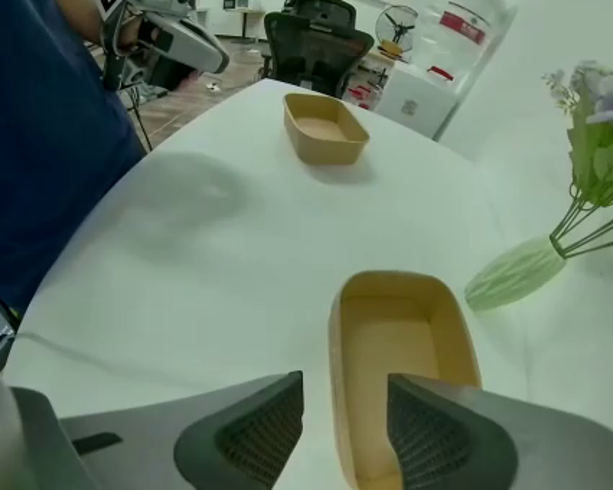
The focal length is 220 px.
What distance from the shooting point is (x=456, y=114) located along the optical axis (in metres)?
0.686

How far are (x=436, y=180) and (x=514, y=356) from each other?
0.336 metres

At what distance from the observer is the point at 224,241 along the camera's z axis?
22.8 cm

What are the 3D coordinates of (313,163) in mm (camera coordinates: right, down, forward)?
(9, -123, 321)

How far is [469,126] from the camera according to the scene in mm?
570

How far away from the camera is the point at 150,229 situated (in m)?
0.222

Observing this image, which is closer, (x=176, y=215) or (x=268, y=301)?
(x=268, y=301)

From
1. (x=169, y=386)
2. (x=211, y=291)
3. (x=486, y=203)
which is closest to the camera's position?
(x=169, y=386)

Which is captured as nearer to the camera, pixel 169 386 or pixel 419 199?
pixel 169 386

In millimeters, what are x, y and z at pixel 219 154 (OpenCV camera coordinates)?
(-128, -132, 305)

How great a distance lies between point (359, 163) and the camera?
0.347 metres

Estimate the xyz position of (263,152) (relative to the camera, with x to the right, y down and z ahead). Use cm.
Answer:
(-6.7, -14.1, 32.2)

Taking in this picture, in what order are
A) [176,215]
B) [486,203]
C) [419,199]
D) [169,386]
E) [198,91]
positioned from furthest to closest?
[198,91], [486,203], [419,199], [176,215], [169,386]

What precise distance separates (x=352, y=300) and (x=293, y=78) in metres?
1.411

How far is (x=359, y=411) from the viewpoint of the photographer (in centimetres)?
15.5

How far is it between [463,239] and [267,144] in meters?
0.349

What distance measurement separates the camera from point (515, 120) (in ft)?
1.139

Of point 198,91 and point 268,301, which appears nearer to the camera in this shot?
point 268,301

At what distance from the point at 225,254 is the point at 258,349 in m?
0.100

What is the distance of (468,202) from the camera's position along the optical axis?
359mm

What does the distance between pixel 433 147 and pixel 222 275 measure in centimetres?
54.1

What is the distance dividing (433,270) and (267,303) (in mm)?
209

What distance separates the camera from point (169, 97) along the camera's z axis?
193.2 centimetres
